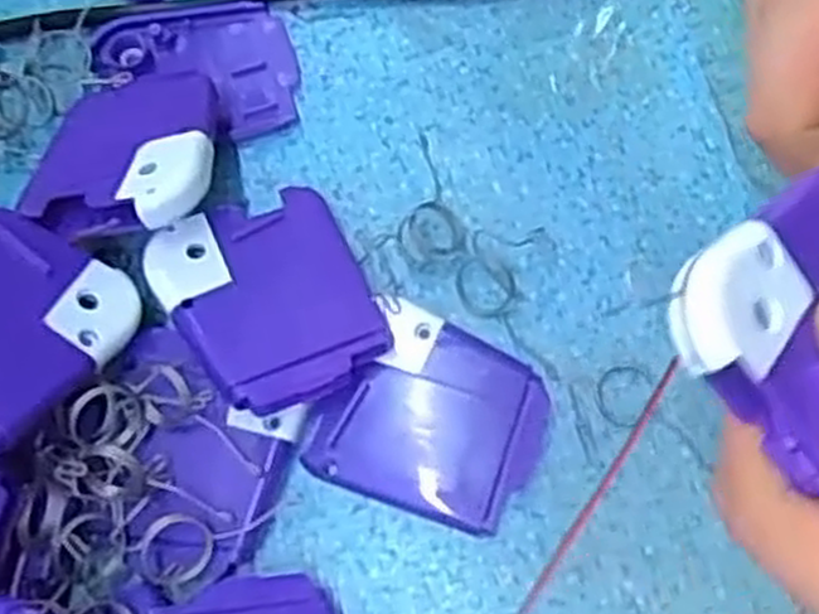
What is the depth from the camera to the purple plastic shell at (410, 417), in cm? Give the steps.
Opposite edges: (335, 393), (522, 489)
True span parallel to the image plane ≈ 5.7 cm
Span in the image = √((522 − 335)² + (489 − 393)²) = 210 px
Focal length ≈ 990 px
Distance = focal length × true span ÷ span in the image = 990 × 5.7 ÷ 210 = 26.9 cm
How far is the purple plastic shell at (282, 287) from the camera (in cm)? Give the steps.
Opposite edges: (219, 209), (315, 400)
True span parallel to the image plane ≈ 5.8 cm
Span in the image = √((315 − 219)² + (400 − 209)²) = 214 px
Distance = focal length × true span ÷ span in the image = 990 × 5.8 ÷ 214 = 26.8 cm
